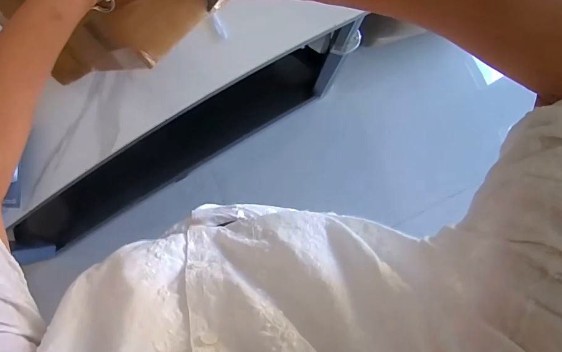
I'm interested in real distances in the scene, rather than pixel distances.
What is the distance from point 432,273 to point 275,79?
3.879 ft

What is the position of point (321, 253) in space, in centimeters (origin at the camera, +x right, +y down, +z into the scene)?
(2.7, 4.9, 24.4)

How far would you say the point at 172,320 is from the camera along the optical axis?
0.208 meters

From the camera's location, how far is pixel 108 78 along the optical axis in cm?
64.9

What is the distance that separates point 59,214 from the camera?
3.820ft

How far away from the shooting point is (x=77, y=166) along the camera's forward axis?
630 mm

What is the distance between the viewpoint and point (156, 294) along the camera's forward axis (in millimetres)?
218

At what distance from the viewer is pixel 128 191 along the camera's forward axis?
4.250 ft

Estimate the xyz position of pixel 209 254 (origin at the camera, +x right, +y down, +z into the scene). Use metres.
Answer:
(-0.051, 0.057, 0.268)

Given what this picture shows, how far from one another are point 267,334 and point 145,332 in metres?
0.067

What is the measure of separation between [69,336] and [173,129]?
115.8 cm

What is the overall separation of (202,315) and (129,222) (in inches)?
48.14

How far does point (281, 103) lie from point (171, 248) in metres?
1.133

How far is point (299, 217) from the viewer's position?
29.2cm

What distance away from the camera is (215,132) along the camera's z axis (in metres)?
1.327

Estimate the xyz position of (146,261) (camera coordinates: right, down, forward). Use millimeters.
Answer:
(-91, 58, 244)

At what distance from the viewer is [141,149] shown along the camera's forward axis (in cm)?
127.2
